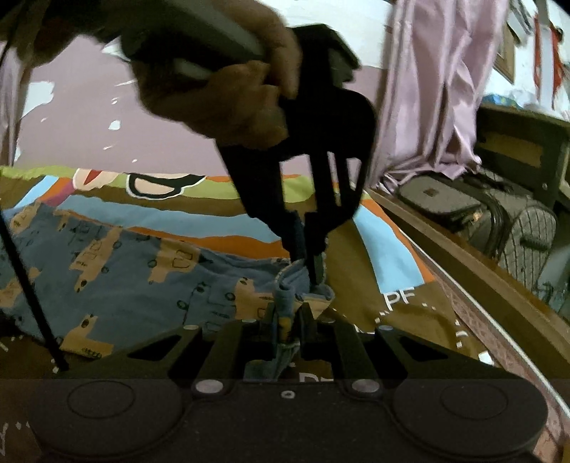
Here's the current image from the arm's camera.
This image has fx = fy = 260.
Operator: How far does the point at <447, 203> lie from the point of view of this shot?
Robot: 16.3 inches.
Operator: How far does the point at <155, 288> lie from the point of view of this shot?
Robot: 7.9 inches.
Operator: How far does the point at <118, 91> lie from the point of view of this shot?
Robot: 16.4 inches.
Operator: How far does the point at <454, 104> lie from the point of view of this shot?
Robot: 18.0 inches.
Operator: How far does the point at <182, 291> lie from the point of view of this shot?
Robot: 8.1 inches.
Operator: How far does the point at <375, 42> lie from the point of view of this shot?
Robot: 19.2 inches.
